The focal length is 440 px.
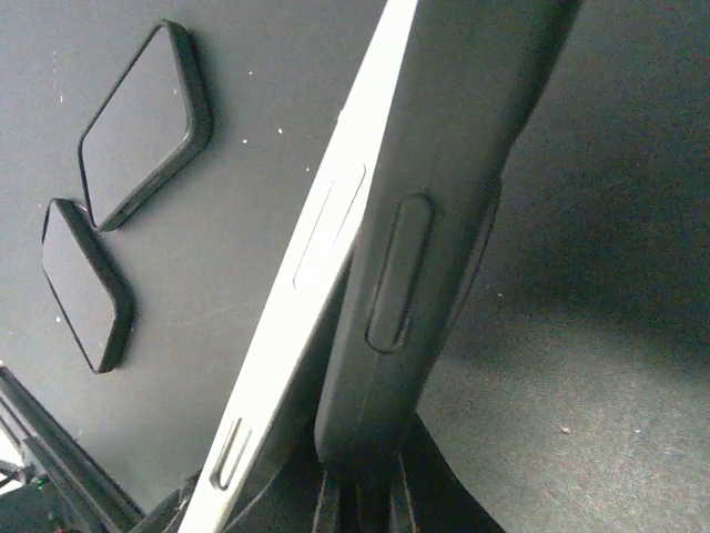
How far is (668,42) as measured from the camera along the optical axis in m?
0.107

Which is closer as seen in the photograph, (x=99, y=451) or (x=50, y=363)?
(x=99, y=451)

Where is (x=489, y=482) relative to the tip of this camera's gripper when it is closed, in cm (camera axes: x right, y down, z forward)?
(4.4, 4.0, 5.1)

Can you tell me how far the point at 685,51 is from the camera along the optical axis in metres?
0.105

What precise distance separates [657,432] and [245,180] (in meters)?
0.189

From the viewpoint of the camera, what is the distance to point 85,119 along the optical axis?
335 millimetres

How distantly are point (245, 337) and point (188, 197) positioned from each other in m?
0.090

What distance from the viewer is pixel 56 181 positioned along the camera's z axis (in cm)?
38.6

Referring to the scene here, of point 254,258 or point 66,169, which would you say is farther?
point 66,169

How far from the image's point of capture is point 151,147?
252 millimetres

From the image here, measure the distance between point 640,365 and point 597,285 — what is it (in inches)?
0.94

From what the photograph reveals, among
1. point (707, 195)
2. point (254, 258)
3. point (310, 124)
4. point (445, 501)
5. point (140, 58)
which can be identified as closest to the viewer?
point (445, 501)

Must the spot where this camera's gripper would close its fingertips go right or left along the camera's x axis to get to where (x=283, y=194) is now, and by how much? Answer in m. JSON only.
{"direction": "left", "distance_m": 0.034}

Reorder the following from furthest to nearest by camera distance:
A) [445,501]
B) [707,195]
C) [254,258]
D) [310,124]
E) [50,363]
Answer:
[50,363]
[254,258]
[310,124]
[707,195]
[445,501]

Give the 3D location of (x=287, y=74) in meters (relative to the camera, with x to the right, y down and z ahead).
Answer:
(-0.028, -0.085, 0.192)

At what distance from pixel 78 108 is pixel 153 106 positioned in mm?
147

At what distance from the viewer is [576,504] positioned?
0.129m

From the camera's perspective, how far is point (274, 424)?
63mm

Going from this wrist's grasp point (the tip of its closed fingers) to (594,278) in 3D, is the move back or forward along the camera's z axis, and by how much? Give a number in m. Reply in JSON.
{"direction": "forward", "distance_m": 0.026}

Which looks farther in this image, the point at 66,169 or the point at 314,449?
the point at 66,169

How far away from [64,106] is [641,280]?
1.388 ft

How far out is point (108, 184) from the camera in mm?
293

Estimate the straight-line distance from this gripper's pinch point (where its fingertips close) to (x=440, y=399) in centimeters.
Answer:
6.9

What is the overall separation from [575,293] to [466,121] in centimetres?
10.3

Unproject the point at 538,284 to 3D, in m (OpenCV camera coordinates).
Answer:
(0.057, 0.005, 0.131)

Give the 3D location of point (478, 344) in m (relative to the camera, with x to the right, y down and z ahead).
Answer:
(0.043, 0.026, 0.145)

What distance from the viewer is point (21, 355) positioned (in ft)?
1.654
